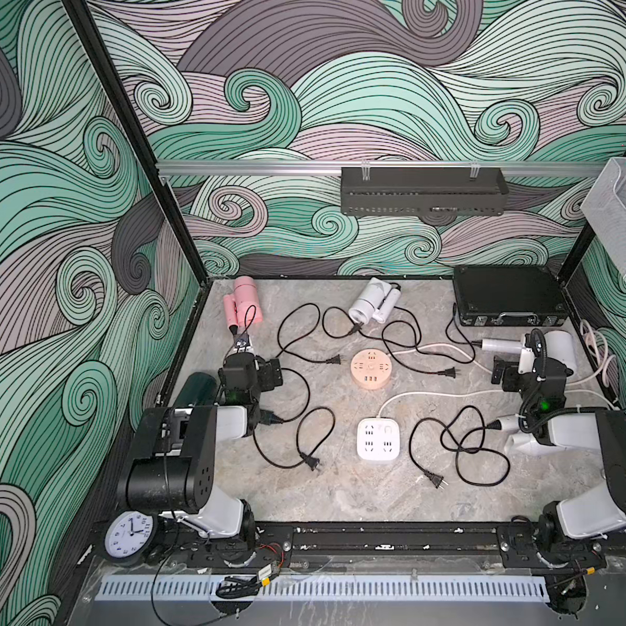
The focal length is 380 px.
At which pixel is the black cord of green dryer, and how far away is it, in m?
(311, 461), 0.846 m
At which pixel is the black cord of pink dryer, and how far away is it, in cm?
(242, 324), 109.5 cm
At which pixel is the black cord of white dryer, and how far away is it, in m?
(446, 372), 0.992 m
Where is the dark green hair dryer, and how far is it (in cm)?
(199, 388), 92.4 cm
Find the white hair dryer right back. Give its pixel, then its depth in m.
(560, 345), 0.996 m
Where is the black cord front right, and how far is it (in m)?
(496, 425), 0.887 m
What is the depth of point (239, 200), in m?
1.06
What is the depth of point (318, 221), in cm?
112.9
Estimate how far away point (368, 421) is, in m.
0.90
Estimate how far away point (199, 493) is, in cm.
45.9
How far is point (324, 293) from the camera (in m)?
1.21
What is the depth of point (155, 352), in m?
1.01
